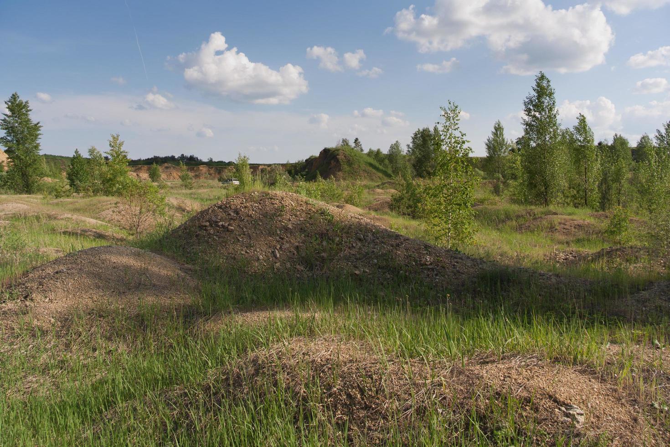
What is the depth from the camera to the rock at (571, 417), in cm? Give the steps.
Edge pixels: (558, 408), (585, 420)
Physical size across the view: about 18.6 cm
Size in the image = sqrt((585 - 558)^2 + (420 - 408)^2) = 30 px
Focal length: about 390 px
Distance = focal length * physical size / size in the image = 390 * 18.6 / 30 = 241.8 cm
